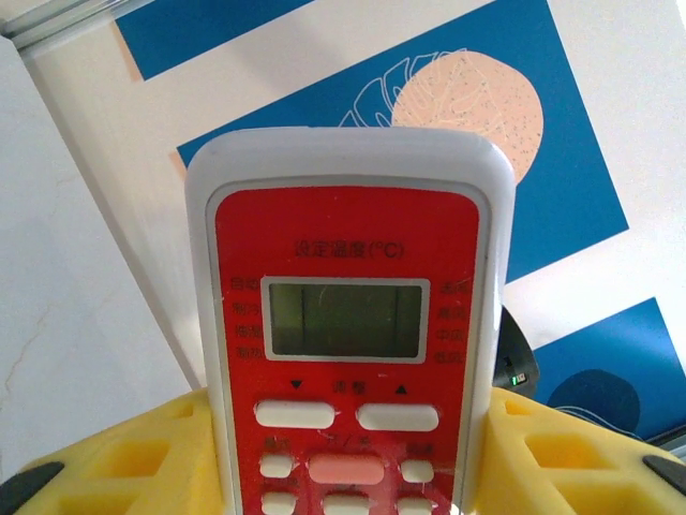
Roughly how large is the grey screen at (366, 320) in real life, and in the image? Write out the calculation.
Actual size ≈ 2.6 cm
Edge pixels: (272, 319), (419, 322)
Apparent size = sqrt((419 - 272)^2 + (322 - 319)^2) = 147 px
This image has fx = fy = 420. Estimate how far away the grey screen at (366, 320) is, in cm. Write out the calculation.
Distance from the camera = focal length * actual size / apparent size = 420 * 2.6 / 147 = 7.4 cm
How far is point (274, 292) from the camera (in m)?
0.072
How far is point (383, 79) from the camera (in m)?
0.662
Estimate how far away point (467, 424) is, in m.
0.078
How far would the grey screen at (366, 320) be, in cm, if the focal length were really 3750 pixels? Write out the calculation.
Distance from the camera = focal length * actual size / apparent size = 3750 * 2.6 / 147 = 66.3 cm
